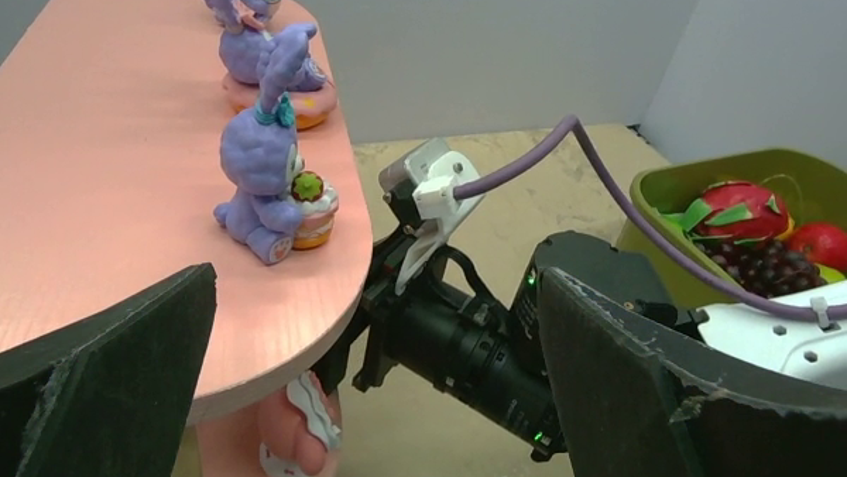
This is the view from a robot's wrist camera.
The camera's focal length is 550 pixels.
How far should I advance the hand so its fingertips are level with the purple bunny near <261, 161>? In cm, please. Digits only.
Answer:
5.5
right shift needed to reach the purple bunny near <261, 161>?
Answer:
No
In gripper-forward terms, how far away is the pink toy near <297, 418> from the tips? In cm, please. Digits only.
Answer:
1.8
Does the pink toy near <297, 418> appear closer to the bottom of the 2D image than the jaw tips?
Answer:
Yes
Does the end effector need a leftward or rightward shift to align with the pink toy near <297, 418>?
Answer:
left
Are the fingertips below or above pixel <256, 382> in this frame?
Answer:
Above
